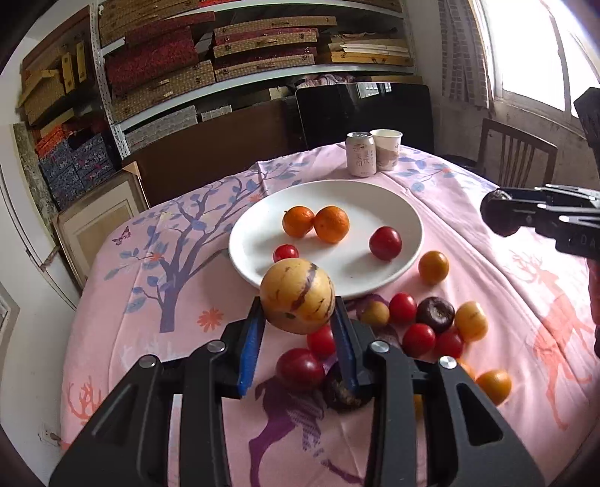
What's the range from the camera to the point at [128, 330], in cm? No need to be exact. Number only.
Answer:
24
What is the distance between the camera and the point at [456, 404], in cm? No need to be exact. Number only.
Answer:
4
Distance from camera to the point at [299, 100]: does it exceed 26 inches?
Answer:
Yes.
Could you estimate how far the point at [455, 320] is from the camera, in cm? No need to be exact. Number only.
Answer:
17
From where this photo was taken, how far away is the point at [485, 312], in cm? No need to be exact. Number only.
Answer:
18
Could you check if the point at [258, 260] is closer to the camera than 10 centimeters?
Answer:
No.
